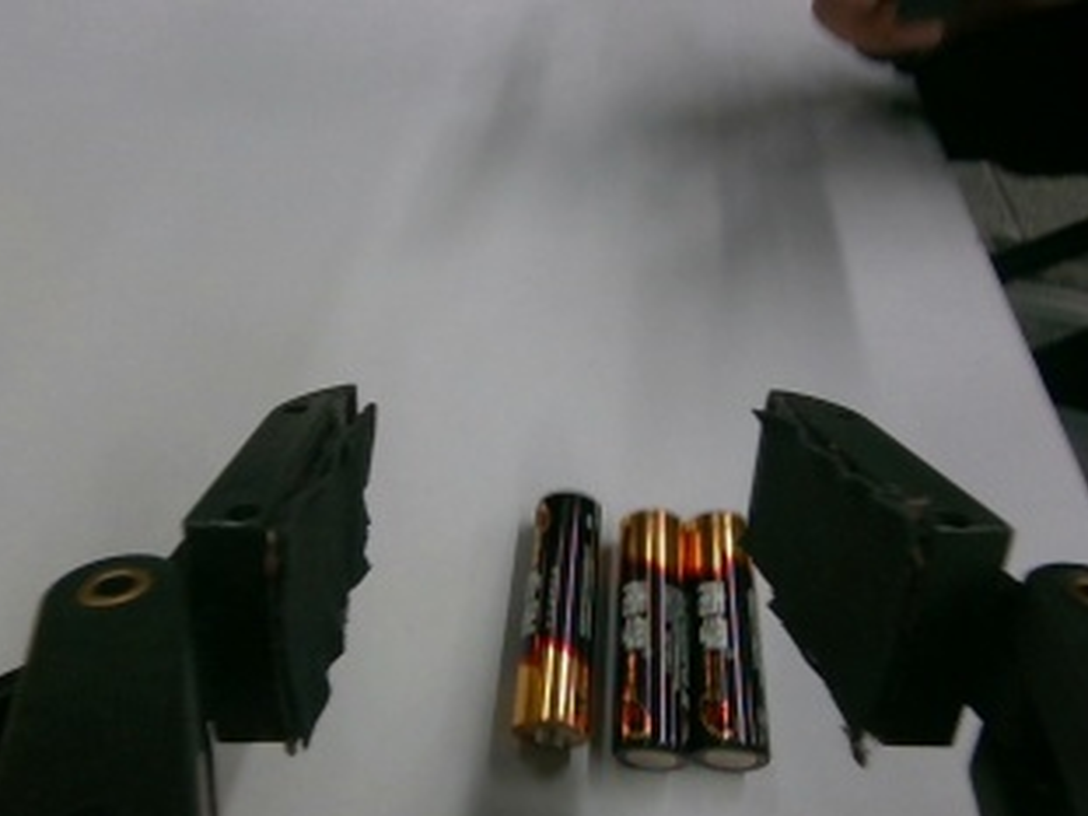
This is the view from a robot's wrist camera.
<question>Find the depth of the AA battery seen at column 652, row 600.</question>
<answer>Roughly 148 millimetres.</answer>
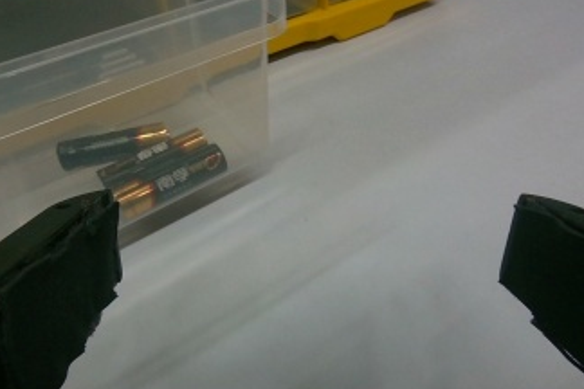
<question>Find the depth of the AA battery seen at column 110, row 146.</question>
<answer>Roughly 135 millimetres.</answer>
